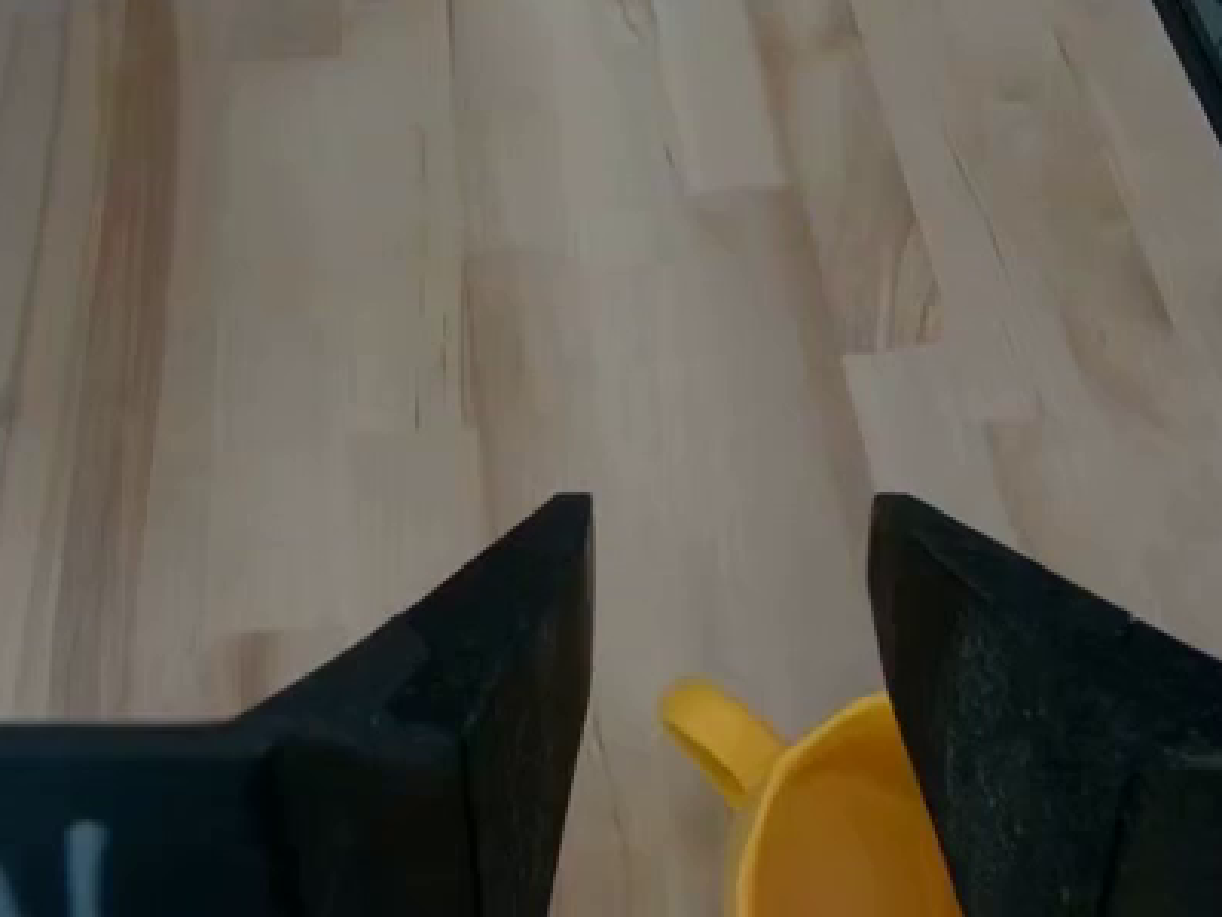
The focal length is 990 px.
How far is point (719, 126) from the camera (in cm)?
42.4
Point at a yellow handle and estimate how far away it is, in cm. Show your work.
Pixel: (722, 735)
Edges: (672, 687), (762, 778)
Apparent size = √((762 − 672)² + (778 − 687)²) = 128 px
Real size ≈ 3.2 cm
Depth = focal length × real size ÷ apparent size = 990 × 3.2 ÷ 128 = 24.8 cm
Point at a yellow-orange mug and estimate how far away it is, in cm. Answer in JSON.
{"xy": [838, 857], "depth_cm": 29.8}
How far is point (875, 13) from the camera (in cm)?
45.9
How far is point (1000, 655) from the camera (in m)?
0.075
